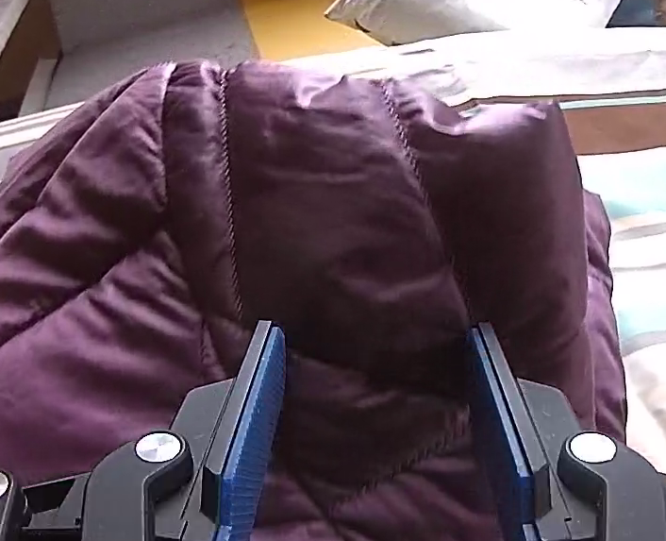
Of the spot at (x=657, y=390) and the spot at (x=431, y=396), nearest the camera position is the spot at (x=431, y=396).
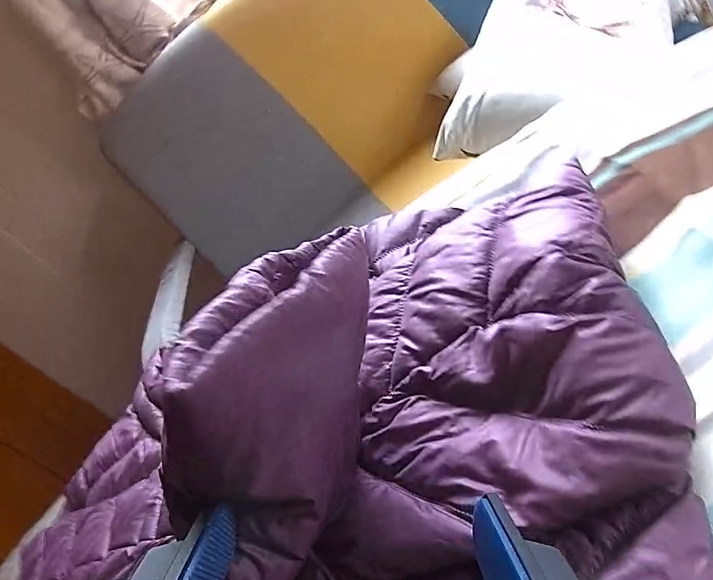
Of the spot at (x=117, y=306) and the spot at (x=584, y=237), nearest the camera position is the spot at (x=584, y=237).
